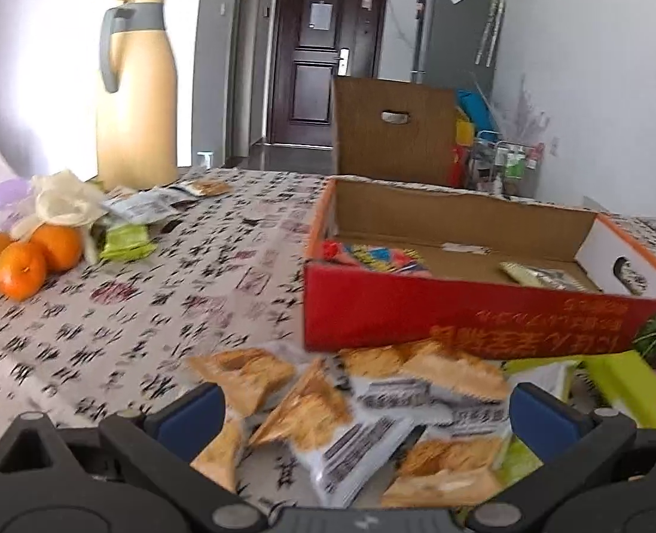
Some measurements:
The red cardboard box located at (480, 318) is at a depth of 291 millimetres.
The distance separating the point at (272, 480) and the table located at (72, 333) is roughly 208 millimetres.
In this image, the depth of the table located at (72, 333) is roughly 311 millimetres.
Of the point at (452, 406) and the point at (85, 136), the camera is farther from the point at (85, 136).
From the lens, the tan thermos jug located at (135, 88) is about 581 millimetres away.
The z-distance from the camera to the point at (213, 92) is 3028 millimetres.
